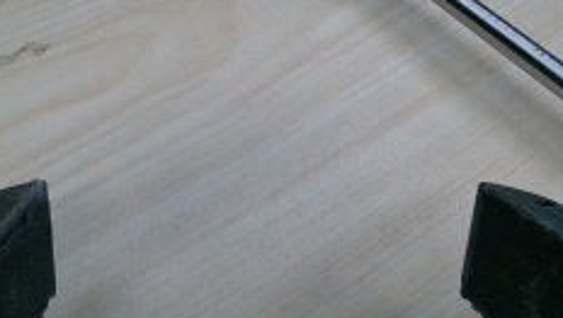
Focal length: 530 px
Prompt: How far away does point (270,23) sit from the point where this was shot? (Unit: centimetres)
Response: 16.6

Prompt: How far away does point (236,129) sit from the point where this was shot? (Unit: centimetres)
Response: 14.3

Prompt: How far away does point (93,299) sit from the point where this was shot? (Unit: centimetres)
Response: 11.2

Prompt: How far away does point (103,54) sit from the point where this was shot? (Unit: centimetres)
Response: 15.0

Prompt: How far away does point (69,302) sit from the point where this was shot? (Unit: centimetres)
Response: 11.1

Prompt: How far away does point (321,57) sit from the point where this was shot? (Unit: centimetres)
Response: 16.1

